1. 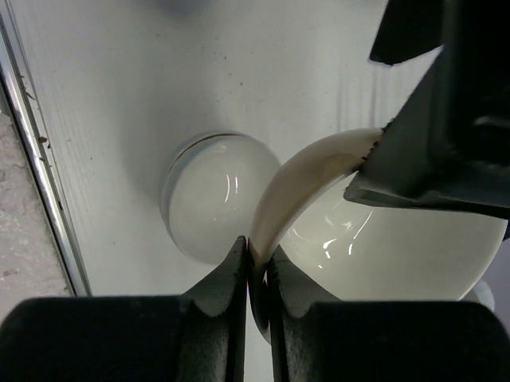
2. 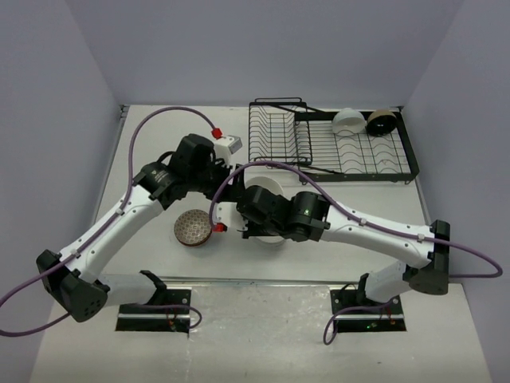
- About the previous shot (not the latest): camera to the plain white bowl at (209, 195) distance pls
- around 312 mm
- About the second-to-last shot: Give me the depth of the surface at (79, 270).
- around 318 mm
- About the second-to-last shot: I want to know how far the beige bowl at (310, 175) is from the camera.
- around 110 mm
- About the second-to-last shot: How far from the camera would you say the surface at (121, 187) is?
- around 311 mm
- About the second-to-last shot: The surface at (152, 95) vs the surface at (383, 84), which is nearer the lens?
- the surface at (152, 95)
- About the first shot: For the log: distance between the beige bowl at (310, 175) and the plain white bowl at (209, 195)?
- around 213 mm
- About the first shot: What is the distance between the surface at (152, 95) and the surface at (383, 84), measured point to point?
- around 297 mm
